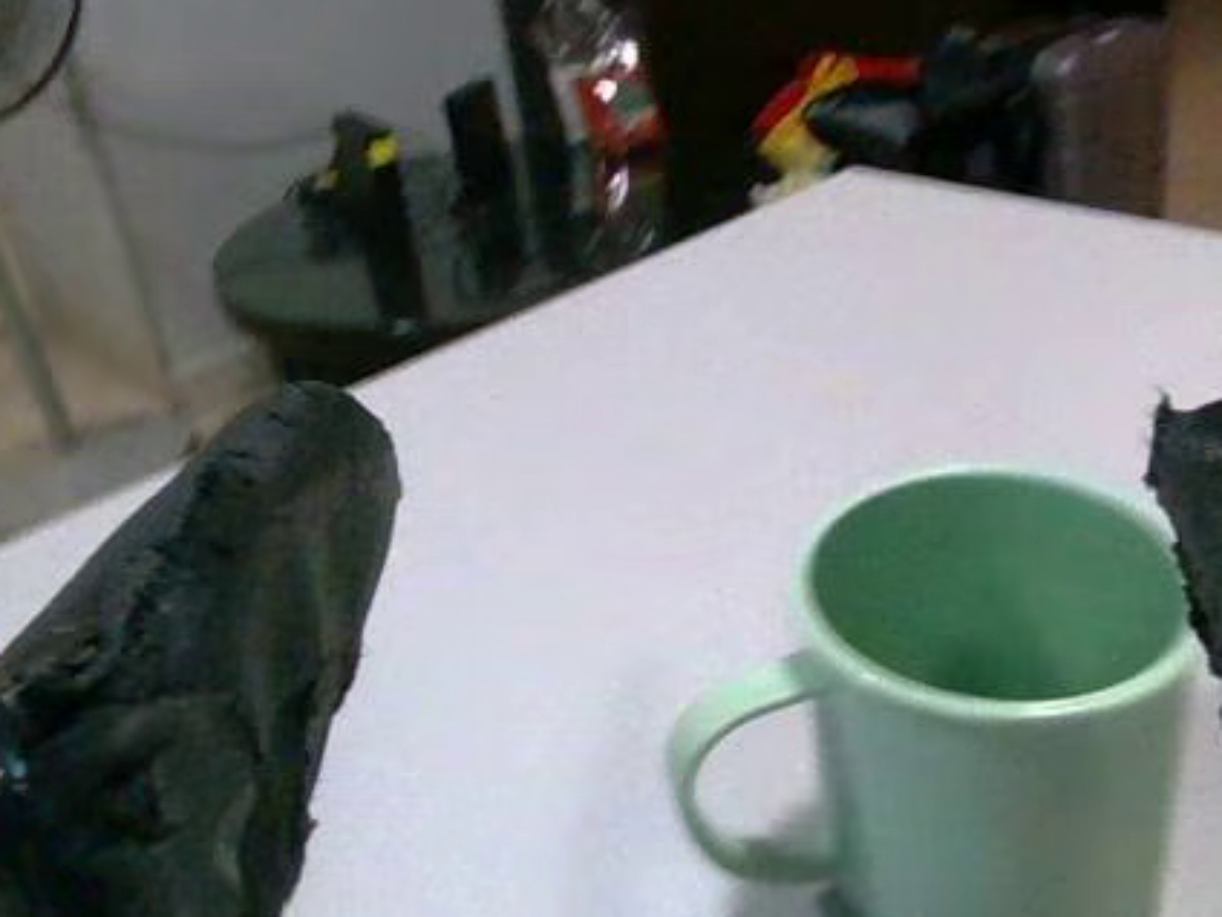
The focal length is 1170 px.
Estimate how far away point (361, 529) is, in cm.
9.1
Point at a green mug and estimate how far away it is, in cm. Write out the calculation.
Pixel: (998, 719)
Endpoints: (728, 686), (1181, 756)
Apparent size = sqrt((1181 - 728)**2 + (756 - 686)**2) = 458 px
Actual size ~ 9.1 cm
Depth = focal length * actual size / apparent size = 1170 * 9.1 / 458 = 23.2 cm
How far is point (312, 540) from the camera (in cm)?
8.0
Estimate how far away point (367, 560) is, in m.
0.094
